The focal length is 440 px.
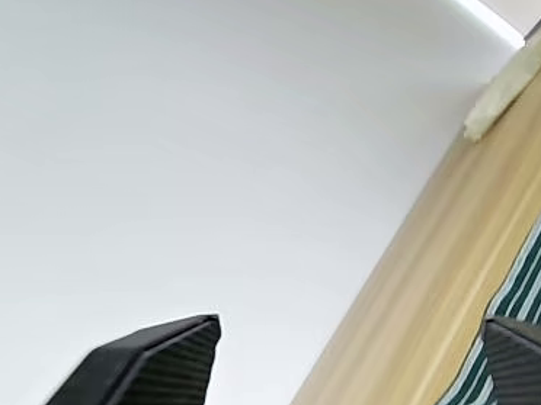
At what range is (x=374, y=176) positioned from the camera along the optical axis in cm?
77.7

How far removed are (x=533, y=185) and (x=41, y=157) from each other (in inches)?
25.60

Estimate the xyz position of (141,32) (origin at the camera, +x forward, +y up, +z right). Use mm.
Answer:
(806, 266, -199)

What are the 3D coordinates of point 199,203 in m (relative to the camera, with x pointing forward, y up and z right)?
(0.708, -0.005, -0.106)

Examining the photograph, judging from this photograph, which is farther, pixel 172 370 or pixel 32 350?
pixel 32 350

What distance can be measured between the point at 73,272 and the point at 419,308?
1.517 feet

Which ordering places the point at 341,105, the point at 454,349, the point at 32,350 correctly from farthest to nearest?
1. the point at 341,105
2. the point at 32,350
3. the point at 454,349

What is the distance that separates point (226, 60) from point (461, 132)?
0.442 metres

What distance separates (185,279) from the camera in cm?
66.1

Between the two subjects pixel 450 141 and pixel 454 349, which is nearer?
pixel 454 349

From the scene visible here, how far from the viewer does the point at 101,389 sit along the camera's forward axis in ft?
0.208

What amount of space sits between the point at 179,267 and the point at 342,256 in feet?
0.833

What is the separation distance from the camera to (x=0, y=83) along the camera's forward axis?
2.445 ft

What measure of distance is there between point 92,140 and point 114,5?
9.59 inches

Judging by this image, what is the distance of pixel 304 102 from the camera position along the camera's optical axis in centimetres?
80.6

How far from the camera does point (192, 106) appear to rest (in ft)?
2.534

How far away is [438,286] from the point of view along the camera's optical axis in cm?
46.2

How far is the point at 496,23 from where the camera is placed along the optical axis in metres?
0.926

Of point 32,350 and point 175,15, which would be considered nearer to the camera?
point 32,350

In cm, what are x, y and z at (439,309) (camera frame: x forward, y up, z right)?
(41.3, -10.7, 16.9)

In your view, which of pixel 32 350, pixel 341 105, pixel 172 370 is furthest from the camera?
pixel 341 105

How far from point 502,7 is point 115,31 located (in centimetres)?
73.2

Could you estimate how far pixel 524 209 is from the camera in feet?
1.271
